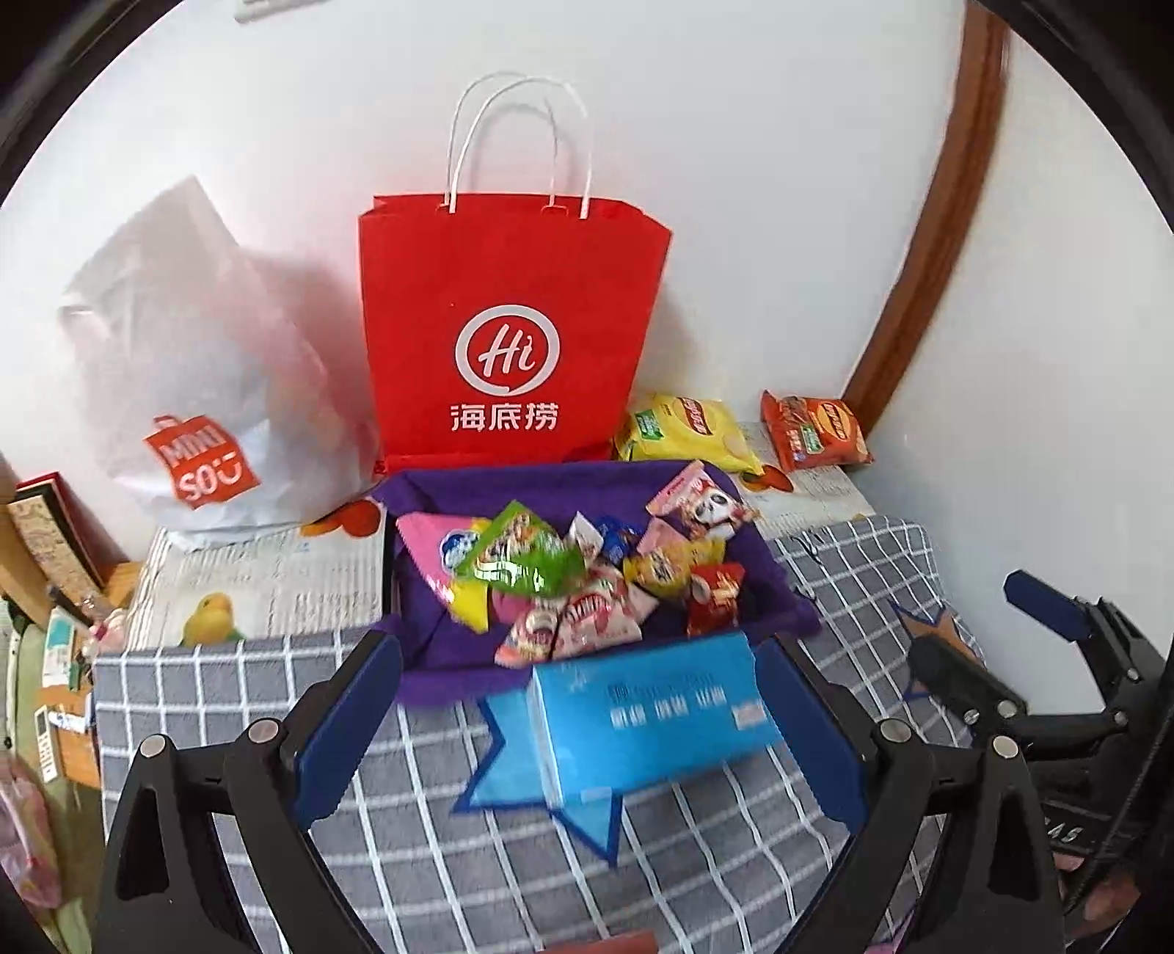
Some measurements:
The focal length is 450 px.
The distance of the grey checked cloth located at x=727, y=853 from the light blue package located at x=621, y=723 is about one hundred thirty-six millimetres.
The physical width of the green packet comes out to seventy-two millimetres.
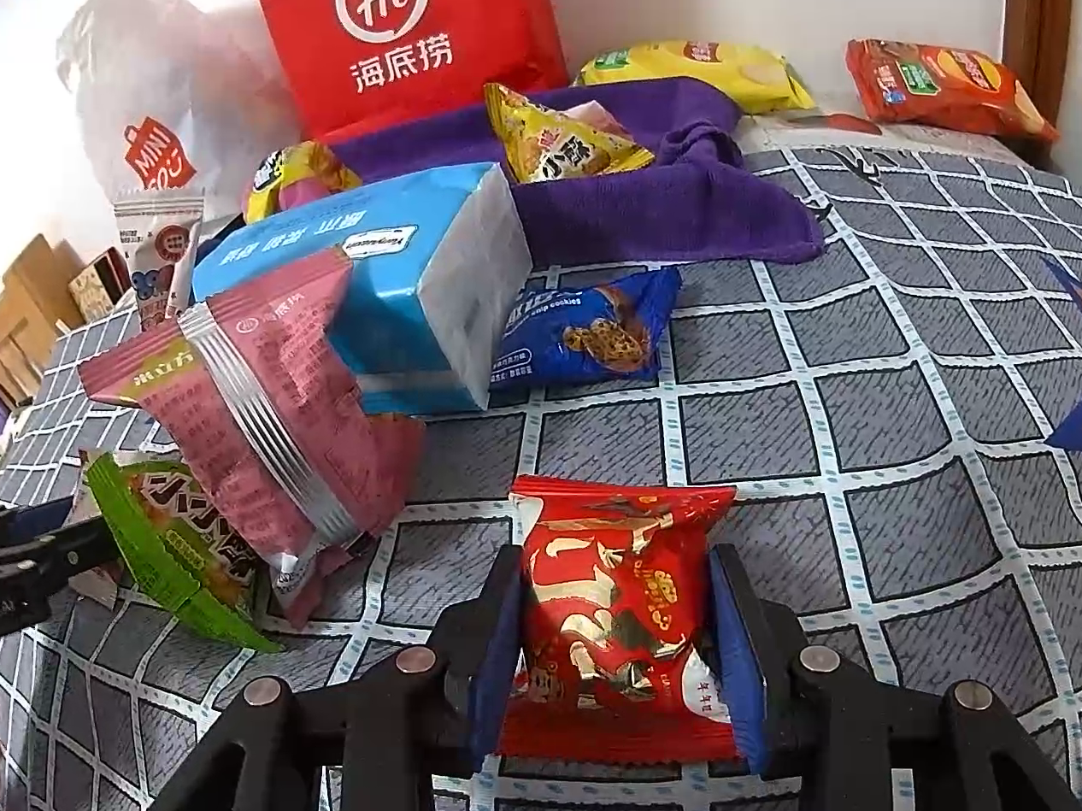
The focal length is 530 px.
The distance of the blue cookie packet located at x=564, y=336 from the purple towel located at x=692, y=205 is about eighty millimetres.
